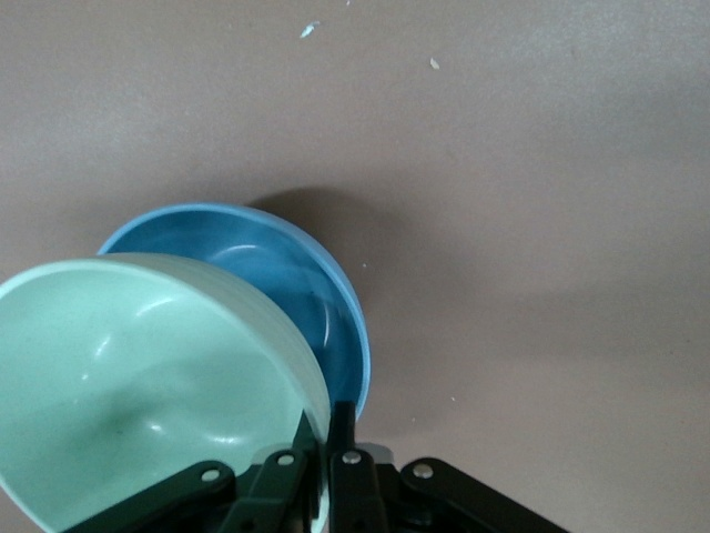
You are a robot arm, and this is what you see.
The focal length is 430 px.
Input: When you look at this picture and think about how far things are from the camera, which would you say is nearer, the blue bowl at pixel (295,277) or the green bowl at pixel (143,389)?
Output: Looks like the green bowl.
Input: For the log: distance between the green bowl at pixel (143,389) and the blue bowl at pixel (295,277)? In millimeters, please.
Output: Best guess: 85 millimeters.
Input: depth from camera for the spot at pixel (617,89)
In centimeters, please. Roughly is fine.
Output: I'd say 18 centimeters.
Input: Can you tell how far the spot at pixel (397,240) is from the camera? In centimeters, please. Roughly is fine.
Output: Looks like 21 centimeters.
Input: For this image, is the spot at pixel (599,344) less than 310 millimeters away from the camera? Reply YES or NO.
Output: YES.
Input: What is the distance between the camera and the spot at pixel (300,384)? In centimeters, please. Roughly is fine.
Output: 13 centimeters, roughly.
